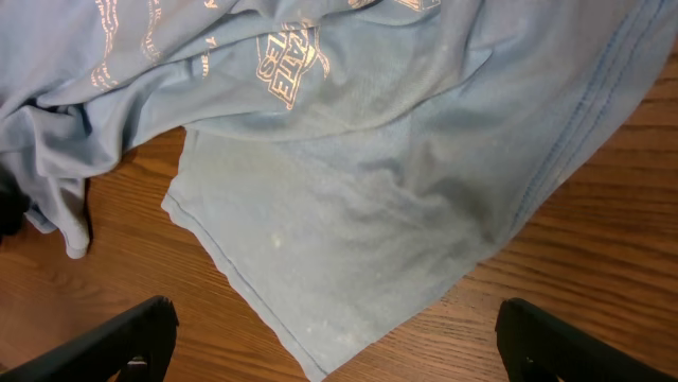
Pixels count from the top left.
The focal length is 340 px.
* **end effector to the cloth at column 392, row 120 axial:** 12.4 cm
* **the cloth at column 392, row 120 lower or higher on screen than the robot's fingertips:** higher
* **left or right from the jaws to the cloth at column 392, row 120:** right
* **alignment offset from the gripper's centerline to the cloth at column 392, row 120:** 3.2 cm right, then 2.5 cm up
